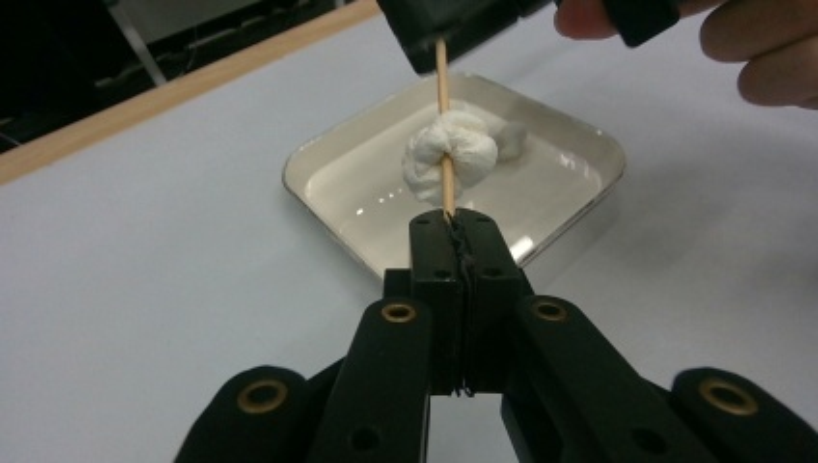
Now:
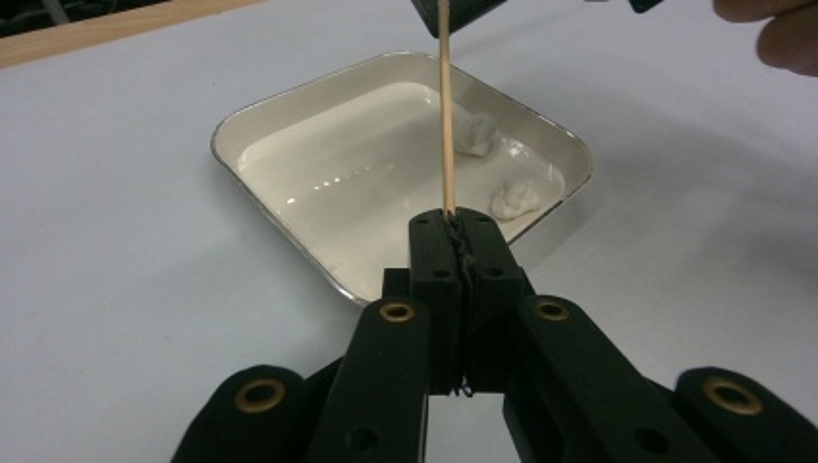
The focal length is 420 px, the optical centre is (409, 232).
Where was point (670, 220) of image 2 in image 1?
[712, 208]
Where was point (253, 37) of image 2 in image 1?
[311, 75]
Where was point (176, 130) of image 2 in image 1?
[254, 166]
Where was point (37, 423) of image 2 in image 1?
[174, 404]
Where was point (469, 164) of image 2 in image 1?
[506, 170]
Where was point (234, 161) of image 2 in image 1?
[301, 189]
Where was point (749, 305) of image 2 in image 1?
[799, 288]
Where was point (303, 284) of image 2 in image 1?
[364, 290]
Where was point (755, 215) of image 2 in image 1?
[812, 194]
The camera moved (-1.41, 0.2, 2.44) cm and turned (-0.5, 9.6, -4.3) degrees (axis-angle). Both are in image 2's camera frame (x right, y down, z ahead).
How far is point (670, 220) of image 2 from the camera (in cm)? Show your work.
Match in image 1: (712, 208)
Lens distortion: small
Without the rotation = (712, 208) rotated by (0.5, -9.6, 4.3) degrees = (617, 225)
Shift in x = 617 - 670 = -53 px
Pixels from centre = 617 - 409 = 208 px
Depth = (focal length · move right - pixels from centre · move ahead) / shift = (420 · (-1.41) - 208 · 2.44) / (-53) = (-592.2 - 507.52) / (-53) = -1099.72 / (-53) = 20.7 cm
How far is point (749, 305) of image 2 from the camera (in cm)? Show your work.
Match in image 1: (799, 288)
Lens distortion: small
Without the rotation = (799, 288) rotated by (0.5, -9.6, 4.3) degrees = (680, 301)
Shift in x = 680 - 749 = -69 px
Pixels from centre = 680 - 409 = 271 px
Depth = (focal length · move right - pixels from centre · move ahead) / shift = (420 · (-1.41) - 271 · 2.44) / (-69) = (-592.2 - 661.24) / (-69) = -1253.44 / (-69) = 18.2 cm
